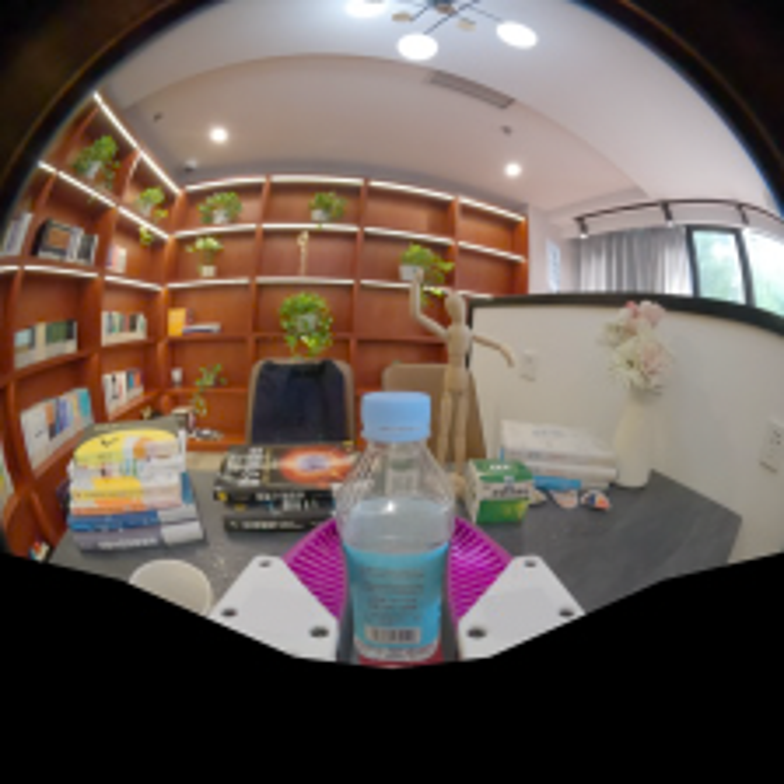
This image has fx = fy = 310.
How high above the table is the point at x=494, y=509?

2.5 centimetres

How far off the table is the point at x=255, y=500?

2.8 centimetres

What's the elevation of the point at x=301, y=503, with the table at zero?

2.4 centimetres

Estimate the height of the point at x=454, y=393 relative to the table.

16.7 centimetres

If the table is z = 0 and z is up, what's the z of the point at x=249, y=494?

3.7 centimetres

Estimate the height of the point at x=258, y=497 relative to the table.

3.2 centimetres

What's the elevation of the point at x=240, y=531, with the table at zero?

0.0 centimetres

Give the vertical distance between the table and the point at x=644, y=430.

12.7 centimetres

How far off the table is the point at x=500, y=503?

3.6 centimetres

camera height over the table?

27.2 centimetres

